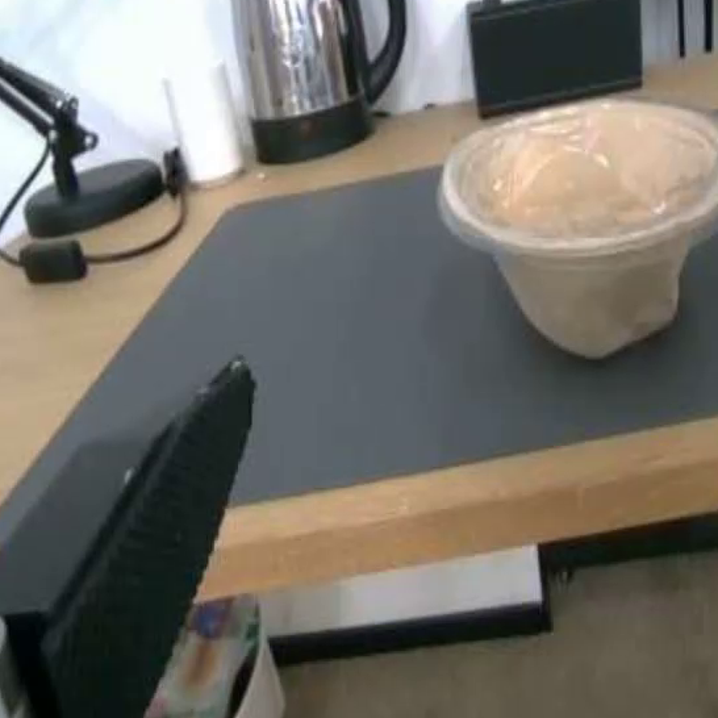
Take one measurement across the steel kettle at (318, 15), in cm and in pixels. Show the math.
Actual size ≈ 19.7 cm
Opposite edges: (235, 24), (405, 7)
Size in pixels = √((405 - 235)² + (24 - 7)²) = 171 px
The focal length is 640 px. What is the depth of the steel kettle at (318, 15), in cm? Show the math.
Distance from the camera = focal length × actual size / size in pixels = 640 × 19.7 / 171 = 73.7 cm
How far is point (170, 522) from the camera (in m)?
0.090
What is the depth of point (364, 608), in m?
1.160
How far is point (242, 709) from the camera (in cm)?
76.3
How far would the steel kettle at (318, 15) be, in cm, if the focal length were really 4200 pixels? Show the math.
Distance from the camera = focal length × actual size / size in pixels = 4200 × 19.7 / 171 = 483.9 cm
